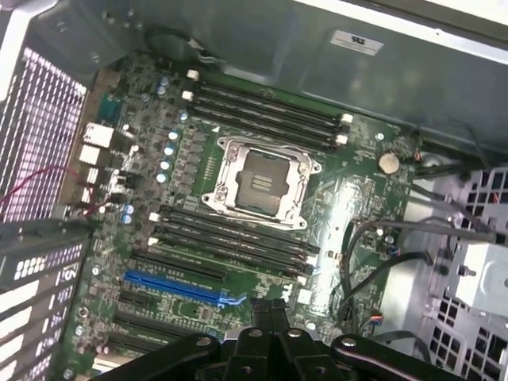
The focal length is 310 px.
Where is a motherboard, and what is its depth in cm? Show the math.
Position in the image: (230, 182)
Edge pixels: (73, 210), (339, 270)
Size in the image = √((339 − 73)² + (270 − 210)²) = 273 px
Physical size ≈ 25.5 cm
Distance from the camera = focal length × physical size ÷ size in the image = 310 × 25.5 ÷ 273 = 29.0 cm
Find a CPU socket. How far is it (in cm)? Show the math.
Position in the image: (262, 184)
Edge pixels: (253, 222), (270, 144)
Size in the image = √((270 − 253)² + (222 − 144)²) = 80 px
Physical size ≈ 7.6 cm
Distance from the camera = focal length × physical size ÷ size in the image = 310 × 7.6 ÷ 80 = 29.4 cm
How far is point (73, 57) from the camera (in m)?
0.218
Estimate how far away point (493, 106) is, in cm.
21.3
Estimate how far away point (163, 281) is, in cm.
28.8
